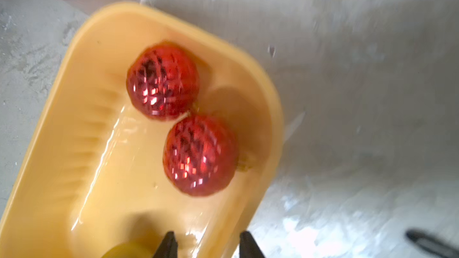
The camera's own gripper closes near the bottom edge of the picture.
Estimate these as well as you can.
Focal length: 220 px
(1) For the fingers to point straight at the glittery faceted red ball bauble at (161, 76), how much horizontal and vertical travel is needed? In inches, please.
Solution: left: 1.3 inches and up: 1.9 inches
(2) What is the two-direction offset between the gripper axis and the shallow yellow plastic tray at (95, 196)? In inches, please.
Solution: left: 4.6 inches and down: 3.0 inches
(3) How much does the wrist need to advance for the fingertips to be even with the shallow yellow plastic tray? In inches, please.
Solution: 4.1 inches
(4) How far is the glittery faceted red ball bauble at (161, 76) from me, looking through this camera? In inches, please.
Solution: 5.9 inches
